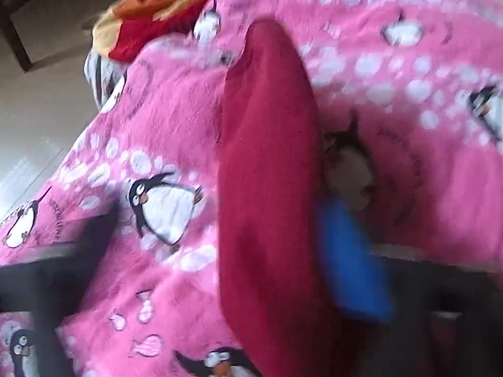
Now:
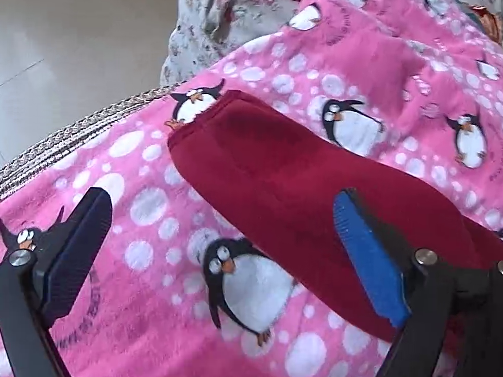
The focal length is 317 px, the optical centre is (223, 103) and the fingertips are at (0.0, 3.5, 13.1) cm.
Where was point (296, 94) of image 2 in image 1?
[111, 183]
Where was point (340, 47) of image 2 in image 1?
[140, 116]
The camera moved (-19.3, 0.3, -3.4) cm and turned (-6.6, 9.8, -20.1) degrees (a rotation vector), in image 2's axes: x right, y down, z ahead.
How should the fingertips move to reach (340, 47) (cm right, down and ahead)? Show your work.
In image 1: (140, 116)
Lens distortion: small
Without the rotation = (140, 116) rotated by (6.6, -9.8, 20.1) degrees = (86, 38)
Parallax in x = 86 − 340 = -254 px
Pixels from centre = 86 − 223 = -137 px
Depth = (focal length × move right − pixels from centre × move ahead) / parallax = (317 × (-19.3) − (-137) × (-3.4)) / (-254) = (-6118.1 − 465.8) / (-254) = -6583.9 / (-254) = 25.9 cm
Right of the camera ≈ 10.2 cm
Down from the camera ≈ -4.8 cm
Offset = (right, down, depth) − fingertips = (10.2, -4.8, 25.9) − (0.0, 3.5, 13.1) = (10.2, -8.3, 12.8) cm
Between the fingers? no
